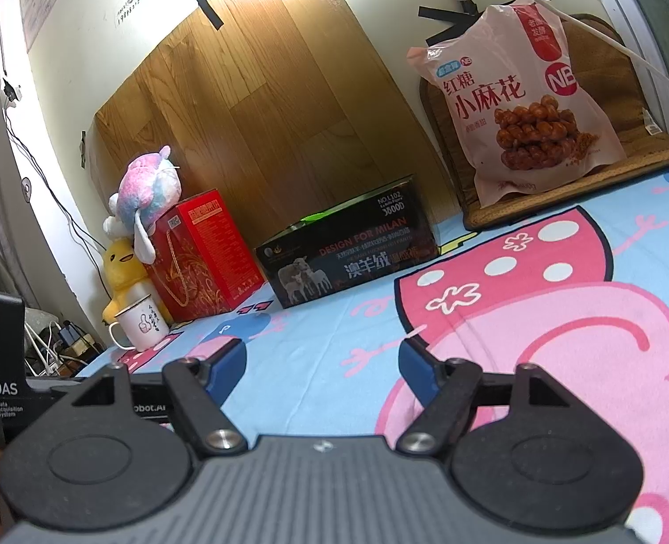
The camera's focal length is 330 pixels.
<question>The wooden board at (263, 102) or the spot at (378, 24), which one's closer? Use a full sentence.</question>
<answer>Depth-wise, of the spot at (378, 24) and the wooden board at (263, 102), the nearer is the spot at (378, 24).</answer>
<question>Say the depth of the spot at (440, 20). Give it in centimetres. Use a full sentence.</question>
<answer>The camera is separated from the spot at (440, 20) by 36.0 centimetres.</answer>
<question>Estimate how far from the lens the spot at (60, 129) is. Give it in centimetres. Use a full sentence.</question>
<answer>In this image, the depth of the spot at (60, 129) is roughly 63.9 centimetres.</answer>
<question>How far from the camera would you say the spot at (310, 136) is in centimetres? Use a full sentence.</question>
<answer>In this image, the depth of the spot at (310, 136) is roughly 48.2 centimetres.</answer>
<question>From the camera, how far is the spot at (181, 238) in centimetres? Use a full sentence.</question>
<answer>Along the camera's viewing axis, the spot at (181, 238) is 49.9 centimetres out.</answer>
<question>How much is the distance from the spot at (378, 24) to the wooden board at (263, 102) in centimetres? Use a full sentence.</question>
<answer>The spot at (378, 24) and the wooden board at (263, 102) sit about 22.3 centimetres from each other.</answer>
